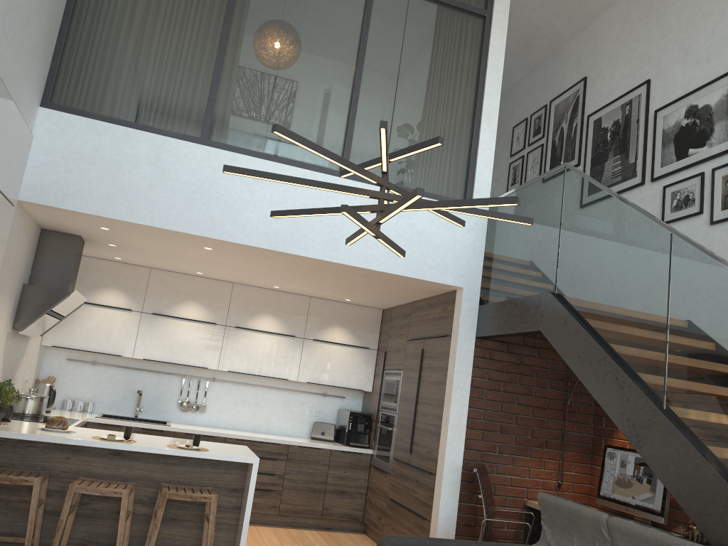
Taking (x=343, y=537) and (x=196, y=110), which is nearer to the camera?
(x=196, y=110)

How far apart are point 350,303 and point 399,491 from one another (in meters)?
2.22

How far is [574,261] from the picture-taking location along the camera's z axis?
13.8 ft

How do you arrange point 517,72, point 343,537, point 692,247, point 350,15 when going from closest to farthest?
point 692,247
point 350,15
point 343,537
point 517,72

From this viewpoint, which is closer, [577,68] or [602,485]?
[602,485]

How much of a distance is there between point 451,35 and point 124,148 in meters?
3.02

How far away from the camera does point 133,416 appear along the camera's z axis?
6.62 metres

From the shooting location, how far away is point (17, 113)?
9.53ft

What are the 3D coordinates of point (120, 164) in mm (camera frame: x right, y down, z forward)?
(-1787, -796, 4627)

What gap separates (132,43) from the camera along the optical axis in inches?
190

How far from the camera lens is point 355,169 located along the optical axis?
7.48 ft

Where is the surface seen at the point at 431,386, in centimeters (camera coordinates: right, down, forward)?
(59, 100, 557)

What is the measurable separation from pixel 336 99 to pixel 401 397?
289cm

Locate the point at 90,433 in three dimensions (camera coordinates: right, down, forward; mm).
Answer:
(-2046, 1200, 4718)

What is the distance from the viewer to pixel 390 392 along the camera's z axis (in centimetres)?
723

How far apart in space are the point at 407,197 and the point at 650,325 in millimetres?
2031

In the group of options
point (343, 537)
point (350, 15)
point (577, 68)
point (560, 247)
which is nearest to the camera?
point (560, 247)

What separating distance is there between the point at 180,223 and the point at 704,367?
3.53m

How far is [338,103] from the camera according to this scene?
5.26 m

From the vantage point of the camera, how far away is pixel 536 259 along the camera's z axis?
467cm

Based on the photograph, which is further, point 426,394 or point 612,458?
point 426,394

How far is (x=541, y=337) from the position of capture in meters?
5.46

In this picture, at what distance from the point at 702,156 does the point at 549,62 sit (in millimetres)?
3079
